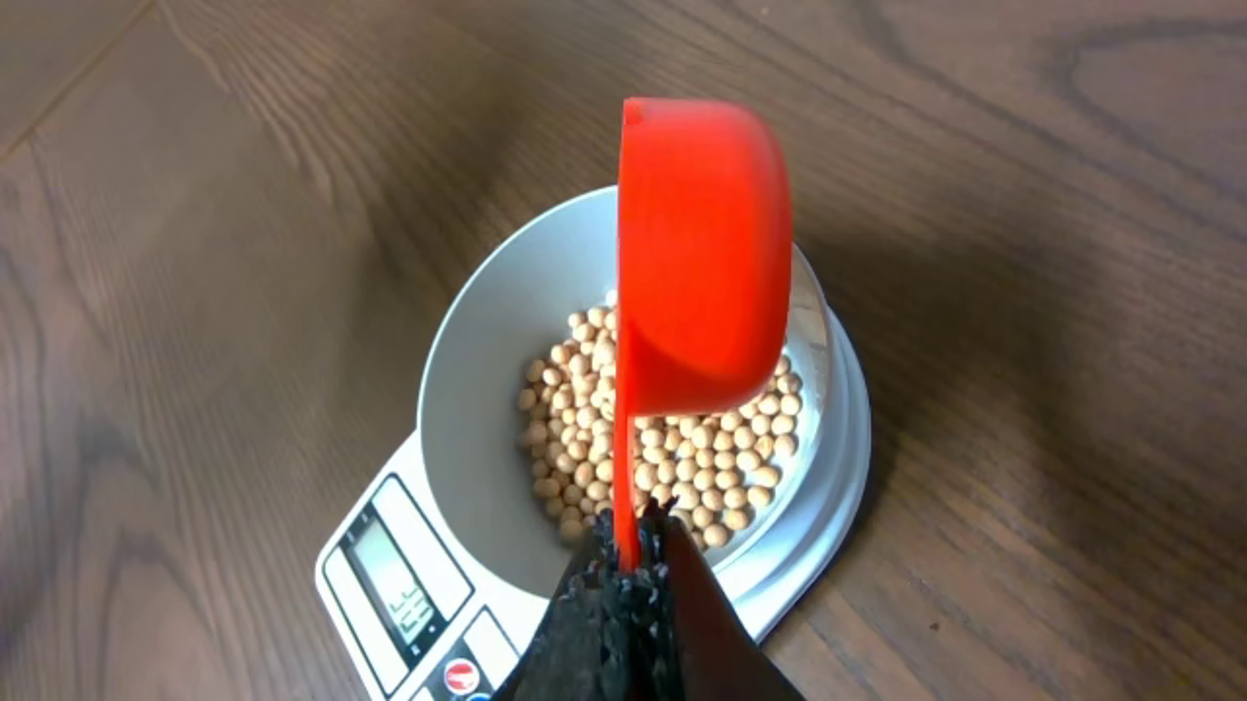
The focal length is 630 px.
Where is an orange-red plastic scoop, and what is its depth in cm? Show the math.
Position in the image: (704, 182)
Edge pixels: (618, 333), (781, 336)
Size in pixels = sqrt((781 - 618)^2 + (336 - 333)^2) = 163 px
Actual size ≈ 2.7 cm
Distance = focal length * actual size / size in pixels = 630 * 2.7 / 163 = 10.4 cm
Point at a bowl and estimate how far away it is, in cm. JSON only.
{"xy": [542, 279], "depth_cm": 21.1}
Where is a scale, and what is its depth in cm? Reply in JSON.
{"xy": [435, 622], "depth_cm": 23.2}
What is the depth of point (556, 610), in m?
0.074
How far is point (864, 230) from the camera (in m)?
0.248
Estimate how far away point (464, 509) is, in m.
0.178
